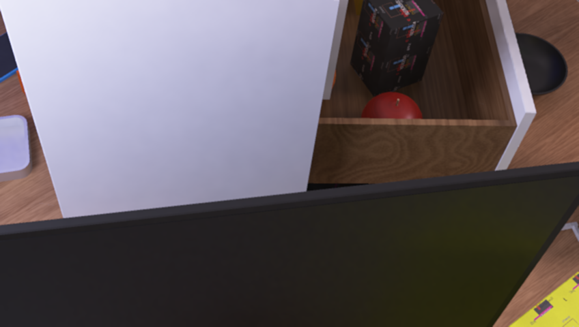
Prompt: Along the camera's depth axis, how much farther is pixel column 524, row 33 than the box at column 394, row 42?
Response: ~368 mm

Prompt: Looking at this photo, what's the depth of pixel column 570, row 238?
Response: ~1142 mm

Prompt: Is it the case that pixel column 6, row 138 lies farther from the camera than pixel column 149, row 219?
Response: yep

Prompt: Give an estimate of the distance between pixel column 6, row 138 and the box at column 394, row 42.
Response: ~579 mm

Prompt: Give me the range from the camera to pixel column 225, row 13.
Response: ~692 mm

Prompt: Does pixel column 530, row 83 lie farther from the camera than pixel column 513, row 243?
Response: yep

Prompt: Find the real distance, not the image one, between pixel column 524, row 33 and pixel column 225, row 13.
Response: ~774 mm

